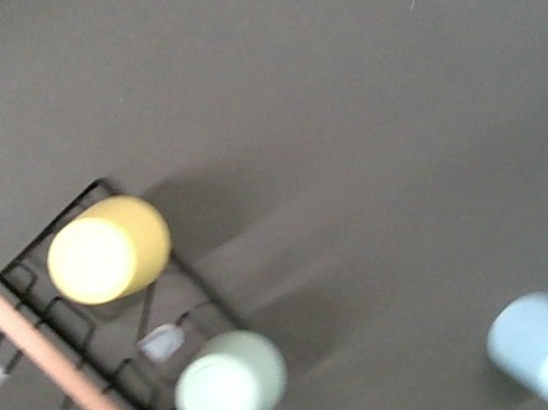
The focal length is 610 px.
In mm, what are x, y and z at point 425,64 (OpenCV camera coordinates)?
(129, -120, 538)

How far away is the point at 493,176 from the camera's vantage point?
0.564m

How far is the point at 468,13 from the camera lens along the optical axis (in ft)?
1.751

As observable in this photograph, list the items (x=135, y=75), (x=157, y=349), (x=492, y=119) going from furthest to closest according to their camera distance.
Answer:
(x=492, y=119)
(x=135, y=75)
(x=157, y=349)

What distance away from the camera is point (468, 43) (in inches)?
21.21

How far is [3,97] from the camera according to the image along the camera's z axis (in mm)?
503

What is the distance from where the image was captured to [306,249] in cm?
55.7

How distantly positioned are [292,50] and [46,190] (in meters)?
0.245

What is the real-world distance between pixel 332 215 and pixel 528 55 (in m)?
0.217

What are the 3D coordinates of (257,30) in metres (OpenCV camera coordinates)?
(-0.015, -0.146, 0.517)

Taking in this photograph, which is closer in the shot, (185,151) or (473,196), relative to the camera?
(185,151)

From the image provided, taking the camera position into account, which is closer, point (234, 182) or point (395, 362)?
point (234, 182)

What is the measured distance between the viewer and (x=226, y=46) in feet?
1.694

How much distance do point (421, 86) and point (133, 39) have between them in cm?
25.0

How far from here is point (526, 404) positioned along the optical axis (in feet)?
2.010

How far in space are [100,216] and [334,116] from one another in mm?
235

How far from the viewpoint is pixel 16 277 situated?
53.0cm

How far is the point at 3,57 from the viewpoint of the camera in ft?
1.633

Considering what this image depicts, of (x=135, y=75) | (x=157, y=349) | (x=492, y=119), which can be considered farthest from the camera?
(x=492, y=119)

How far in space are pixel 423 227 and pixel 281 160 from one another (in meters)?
0.146

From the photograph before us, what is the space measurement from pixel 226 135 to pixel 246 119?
0.022m

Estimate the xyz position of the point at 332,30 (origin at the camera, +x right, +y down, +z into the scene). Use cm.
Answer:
(4.9, -14.7, 52.4)

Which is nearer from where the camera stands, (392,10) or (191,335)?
(392,10)
